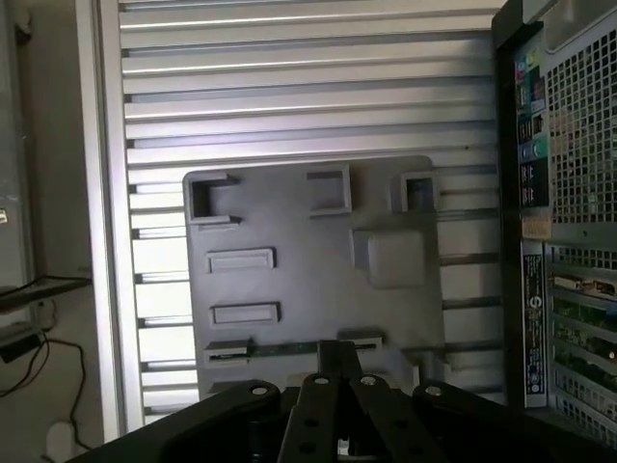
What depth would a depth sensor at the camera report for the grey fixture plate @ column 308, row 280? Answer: 32.7 cm
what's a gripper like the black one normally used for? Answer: Grasping and moving objects
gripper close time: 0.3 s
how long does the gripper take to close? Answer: The gripper takes 0.3 s to close.
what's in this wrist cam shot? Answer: A grey plate with raised holders sits on a slotted metal surface, with a black gripper at the bottom and an open metal-cased unit with circuit boards on the right.
